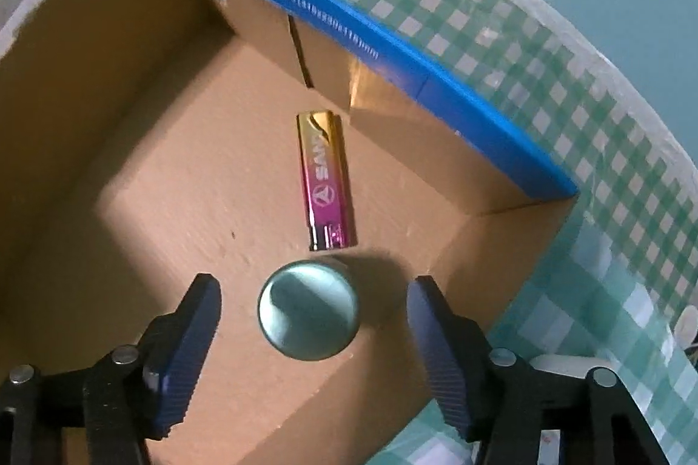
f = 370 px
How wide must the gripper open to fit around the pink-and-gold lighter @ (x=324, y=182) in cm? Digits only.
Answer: 2.6
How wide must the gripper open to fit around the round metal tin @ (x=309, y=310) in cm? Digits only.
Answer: 4.2
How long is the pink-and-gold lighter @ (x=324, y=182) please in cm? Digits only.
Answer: 7.8
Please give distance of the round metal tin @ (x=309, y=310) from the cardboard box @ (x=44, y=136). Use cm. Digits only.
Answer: 18.4
